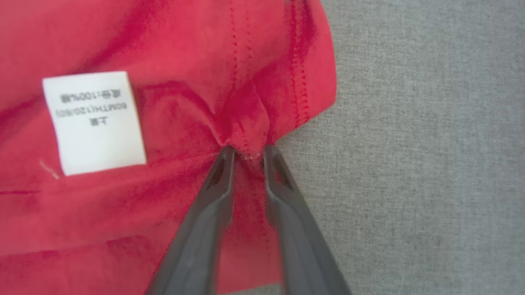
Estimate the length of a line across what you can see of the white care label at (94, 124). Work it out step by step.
Physical span: about 3.4 cm
Edges: (85, 73), (103, 169)
Span in pixels = sqrt((103 - 85)^2 + (169 - 73)^2) = 98 px
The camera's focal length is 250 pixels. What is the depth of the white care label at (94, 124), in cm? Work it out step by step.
Depth = focal length * physical span / span in pixels = 250 * 3.4 / 98 = 8.7 cm
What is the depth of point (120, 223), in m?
0.093
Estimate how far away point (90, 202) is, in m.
0.090
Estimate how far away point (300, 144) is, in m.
0.112
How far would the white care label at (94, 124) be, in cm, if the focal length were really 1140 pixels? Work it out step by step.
Depth = focal length * physical span / span in pixels = 1140 * 3.4 / 98 = 39.6 cm
